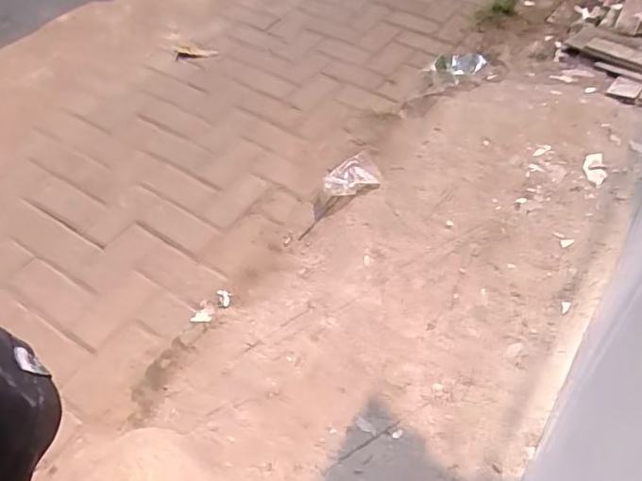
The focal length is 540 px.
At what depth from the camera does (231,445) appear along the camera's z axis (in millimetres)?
1002

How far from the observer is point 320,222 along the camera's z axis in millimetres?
1389

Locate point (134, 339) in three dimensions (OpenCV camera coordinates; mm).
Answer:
(-403, 213, 1177)

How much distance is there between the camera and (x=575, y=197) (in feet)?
4.538

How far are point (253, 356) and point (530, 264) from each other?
66.0 cm

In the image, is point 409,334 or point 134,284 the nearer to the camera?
point 409,334

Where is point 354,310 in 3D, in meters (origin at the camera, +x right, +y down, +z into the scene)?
(0.072, 0.152, 1.177)

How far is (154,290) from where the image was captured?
1.265 meters

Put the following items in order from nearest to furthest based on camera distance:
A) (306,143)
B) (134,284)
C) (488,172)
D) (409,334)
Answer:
(409,334), (134,284), (488,172), (306,143)

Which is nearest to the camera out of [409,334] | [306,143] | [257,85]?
[409,334]

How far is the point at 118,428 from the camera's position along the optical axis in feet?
3.444

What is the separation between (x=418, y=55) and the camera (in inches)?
78.22

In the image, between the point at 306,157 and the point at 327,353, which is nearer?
the point at 327,353

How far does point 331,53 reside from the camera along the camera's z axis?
198.4 centimetres

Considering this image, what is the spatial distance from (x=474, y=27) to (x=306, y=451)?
5.350 ft

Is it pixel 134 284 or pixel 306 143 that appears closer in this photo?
pixel 134 284

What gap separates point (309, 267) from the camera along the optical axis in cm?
128.8

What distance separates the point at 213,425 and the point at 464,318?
1.810 ft

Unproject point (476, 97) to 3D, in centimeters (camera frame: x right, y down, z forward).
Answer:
(48.7, -44.8, 170.6)

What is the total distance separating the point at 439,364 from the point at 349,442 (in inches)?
9.37

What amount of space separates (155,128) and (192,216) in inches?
15.62

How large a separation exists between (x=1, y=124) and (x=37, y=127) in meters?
0.138

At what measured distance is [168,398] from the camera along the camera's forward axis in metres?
1.087
